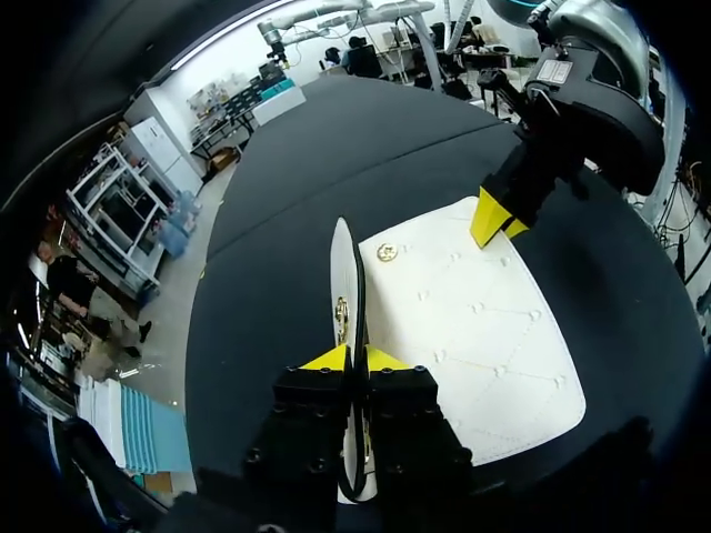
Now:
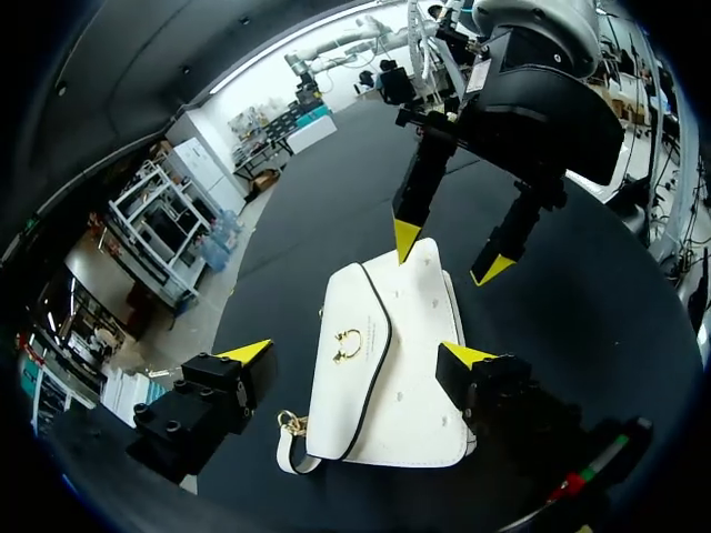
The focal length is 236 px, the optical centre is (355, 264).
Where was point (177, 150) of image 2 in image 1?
[134, 130]
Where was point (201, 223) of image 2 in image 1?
[158, 207]
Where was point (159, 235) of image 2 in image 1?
[117, 223]
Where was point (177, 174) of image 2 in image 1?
[134, 157]
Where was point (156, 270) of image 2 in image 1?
[115, 261]
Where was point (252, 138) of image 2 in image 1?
[211, 115]
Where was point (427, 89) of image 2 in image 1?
[394, 68]
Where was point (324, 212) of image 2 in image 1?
[308, 177]
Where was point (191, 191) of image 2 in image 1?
[148, 173]
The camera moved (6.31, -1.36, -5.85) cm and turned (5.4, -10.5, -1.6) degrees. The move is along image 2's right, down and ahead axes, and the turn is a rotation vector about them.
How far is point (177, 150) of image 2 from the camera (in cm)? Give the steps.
In image 1: (134, 130)
Lens distortion: too large to triangulate
Depth by eye ≈ 304.7 cm
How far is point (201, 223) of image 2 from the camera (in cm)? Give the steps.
In image 1: (158, 207)
Lens distortion: too large to triangulate
Depth by eye ≈ 335.3 cm
